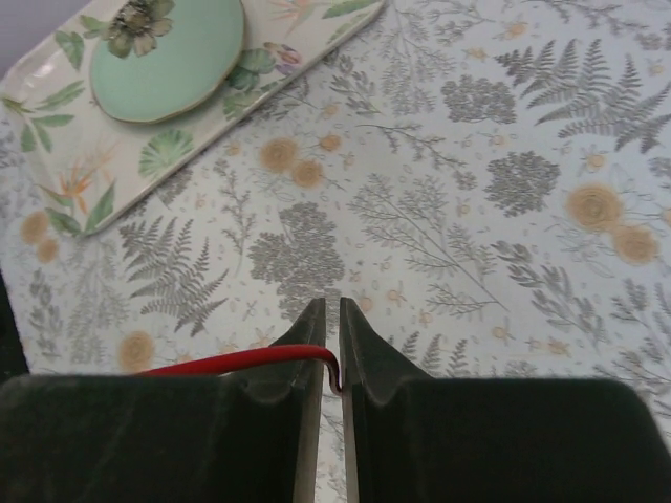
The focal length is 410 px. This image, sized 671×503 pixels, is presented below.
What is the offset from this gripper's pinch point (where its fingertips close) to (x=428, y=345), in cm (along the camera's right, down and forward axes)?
(7.6, 5.3, 18.2)

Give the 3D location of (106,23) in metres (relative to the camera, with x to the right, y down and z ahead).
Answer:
(-0.302, -0.306, 0.535)

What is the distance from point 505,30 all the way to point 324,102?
0.189 meters

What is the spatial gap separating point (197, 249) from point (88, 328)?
0.455 feet

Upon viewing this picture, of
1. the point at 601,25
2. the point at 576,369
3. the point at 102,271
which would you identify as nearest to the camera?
the point at 576,369

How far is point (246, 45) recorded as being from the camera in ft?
1.511

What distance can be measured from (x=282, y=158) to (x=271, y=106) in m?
0.067

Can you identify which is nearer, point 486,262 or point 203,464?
point 203,464

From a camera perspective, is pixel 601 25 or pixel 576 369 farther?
pixel 601 25

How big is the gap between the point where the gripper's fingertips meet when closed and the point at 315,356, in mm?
50

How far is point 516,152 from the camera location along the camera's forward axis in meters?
0.359

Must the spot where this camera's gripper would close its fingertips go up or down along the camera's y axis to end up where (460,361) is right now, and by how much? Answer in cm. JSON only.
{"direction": "down", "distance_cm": 6.3}

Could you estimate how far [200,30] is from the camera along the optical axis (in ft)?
1.531

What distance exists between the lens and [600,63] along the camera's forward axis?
0.363 metres

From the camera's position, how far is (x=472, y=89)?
1.267ft

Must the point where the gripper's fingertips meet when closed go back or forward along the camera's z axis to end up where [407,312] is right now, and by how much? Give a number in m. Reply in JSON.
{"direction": "forward", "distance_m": 0.194}

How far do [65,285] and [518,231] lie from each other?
0.454 metres

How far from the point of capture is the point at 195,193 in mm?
429

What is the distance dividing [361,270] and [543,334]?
0.153 m

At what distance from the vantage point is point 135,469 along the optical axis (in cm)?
3.1

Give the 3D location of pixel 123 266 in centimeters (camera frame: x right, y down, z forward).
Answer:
(-22.1, 1.1, 42.5)

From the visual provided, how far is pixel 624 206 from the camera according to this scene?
325 millimetres

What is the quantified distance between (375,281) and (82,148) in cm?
38.6

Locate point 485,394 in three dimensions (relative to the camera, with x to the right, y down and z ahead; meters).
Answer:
(0.012, 0.011, 0.033)

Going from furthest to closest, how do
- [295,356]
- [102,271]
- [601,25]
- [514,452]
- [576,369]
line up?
[102,271] > [601,25] > [576,369] > [295,356] > [514,452]

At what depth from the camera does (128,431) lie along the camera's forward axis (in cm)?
3.2

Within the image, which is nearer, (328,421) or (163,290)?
(328,421)
